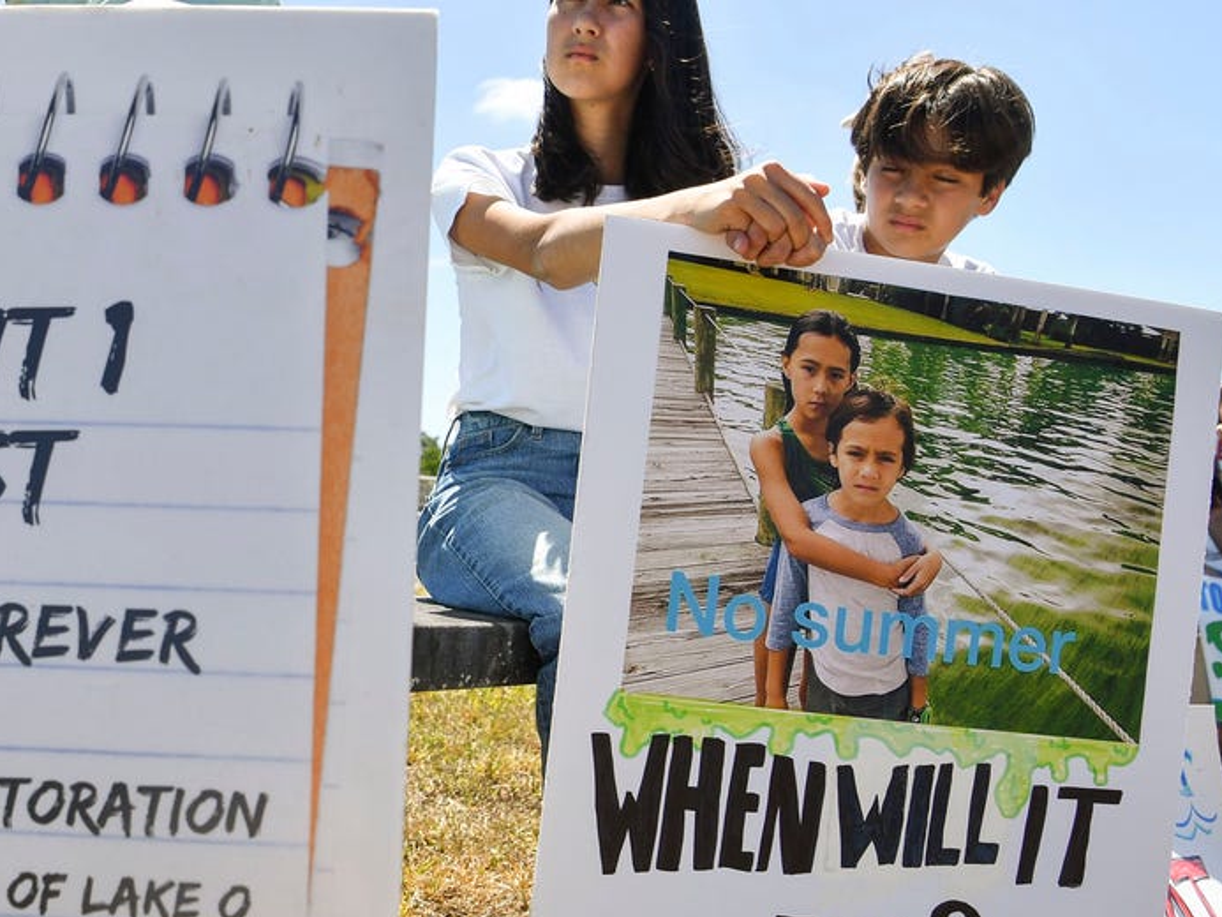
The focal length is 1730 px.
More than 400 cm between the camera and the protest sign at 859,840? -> no
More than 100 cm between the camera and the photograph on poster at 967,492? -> yes
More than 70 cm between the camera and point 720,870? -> yes
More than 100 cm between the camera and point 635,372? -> yes
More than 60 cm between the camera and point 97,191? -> yes
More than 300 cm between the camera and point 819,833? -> no
